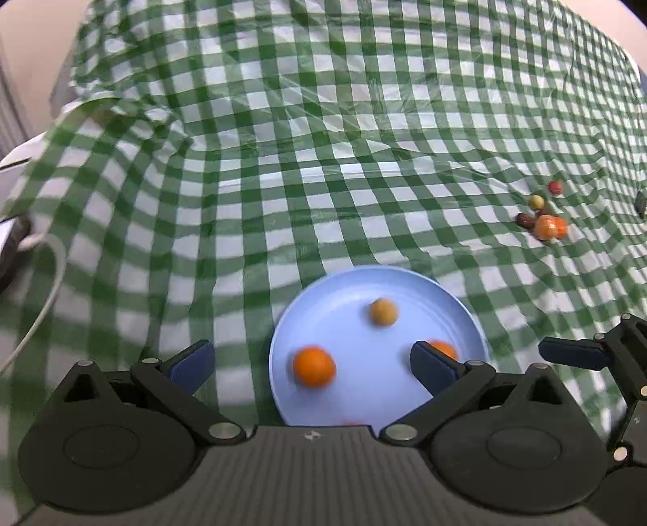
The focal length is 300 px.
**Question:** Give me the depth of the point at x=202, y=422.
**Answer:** I'd say 6.1 cm.

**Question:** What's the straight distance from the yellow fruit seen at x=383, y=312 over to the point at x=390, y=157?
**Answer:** Close to 29.5 cm.

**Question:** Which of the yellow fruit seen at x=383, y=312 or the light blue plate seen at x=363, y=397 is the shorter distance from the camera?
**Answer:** Going with the light blue plate.

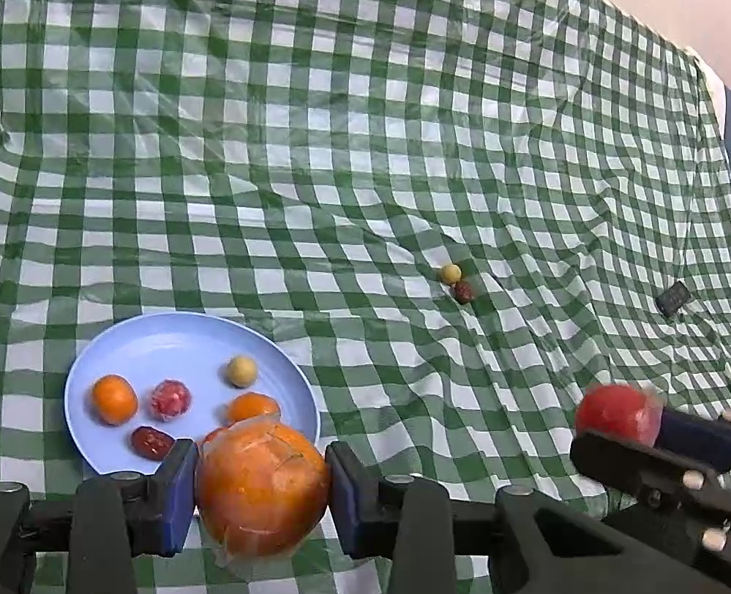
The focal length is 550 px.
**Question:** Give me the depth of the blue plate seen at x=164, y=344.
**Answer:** I'd say 45.0 cm.

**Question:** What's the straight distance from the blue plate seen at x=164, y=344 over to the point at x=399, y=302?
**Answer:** Close to 28.7 cm.

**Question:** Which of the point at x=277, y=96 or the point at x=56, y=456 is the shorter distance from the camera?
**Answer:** Going with the point at x=56, y=456.

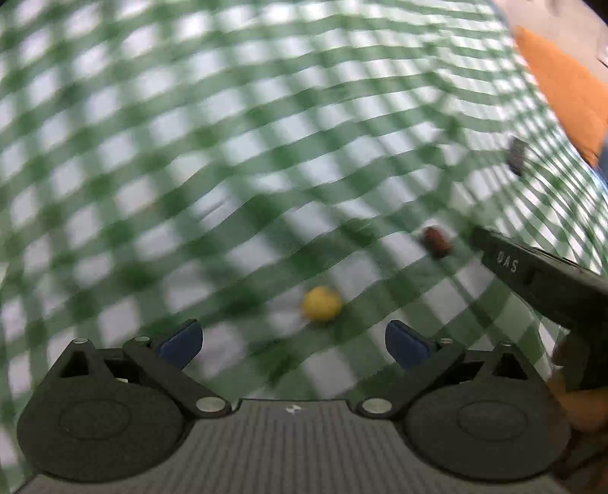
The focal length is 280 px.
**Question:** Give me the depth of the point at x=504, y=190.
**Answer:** I'd say 32.6 cm.

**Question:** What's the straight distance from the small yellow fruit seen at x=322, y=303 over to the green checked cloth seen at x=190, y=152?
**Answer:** Close to 20.6 cm.

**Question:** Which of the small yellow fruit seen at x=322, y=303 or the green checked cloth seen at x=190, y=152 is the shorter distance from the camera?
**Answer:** Going with the small yellow fruit.

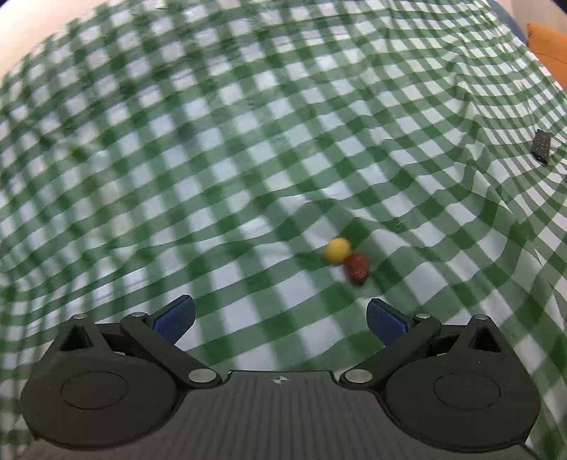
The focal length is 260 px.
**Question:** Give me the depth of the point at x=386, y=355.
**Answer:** I'd say 6.5 cm.

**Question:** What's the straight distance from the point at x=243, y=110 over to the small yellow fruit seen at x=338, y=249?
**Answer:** Close to 27.7 cm.

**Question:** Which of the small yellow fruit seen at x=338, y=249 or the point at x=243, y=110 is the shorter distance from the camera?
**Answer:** Going with the small yellow fruit seen at x=338, y=249.

